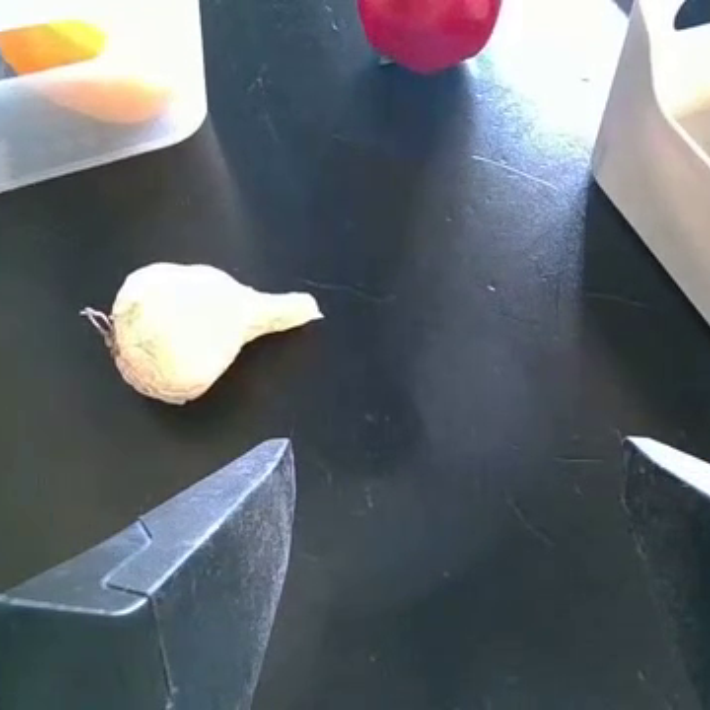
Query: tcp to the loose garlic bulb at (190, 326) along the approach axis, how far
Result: roughly 9.3 cm
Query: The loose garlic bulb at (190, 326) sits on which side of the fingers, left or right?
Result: left
